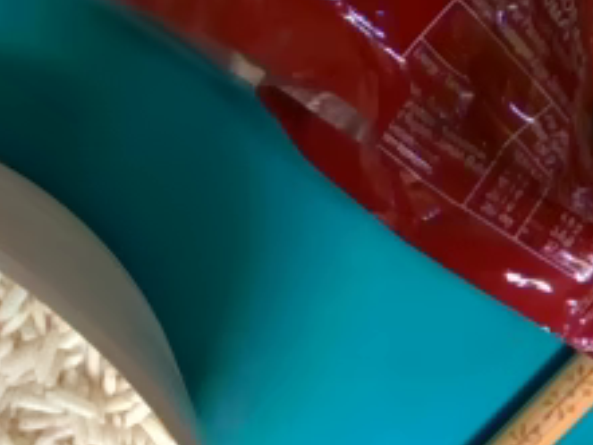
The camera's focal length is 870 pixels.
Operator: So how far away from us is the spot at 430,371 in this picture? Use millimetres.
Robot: 138mm
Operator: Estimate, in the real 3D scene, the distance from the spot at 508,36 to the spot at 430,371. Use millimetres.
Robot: 55mm
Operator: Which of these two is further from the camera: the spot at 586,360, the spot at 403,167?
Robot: the spot at 586,360
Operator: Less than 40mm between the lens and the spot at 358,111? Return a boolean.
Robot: false
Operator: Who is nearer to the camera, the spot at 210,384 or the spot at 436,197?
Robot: the spot at 436,197
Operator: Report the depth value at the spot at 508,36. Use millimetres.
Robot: 107mm
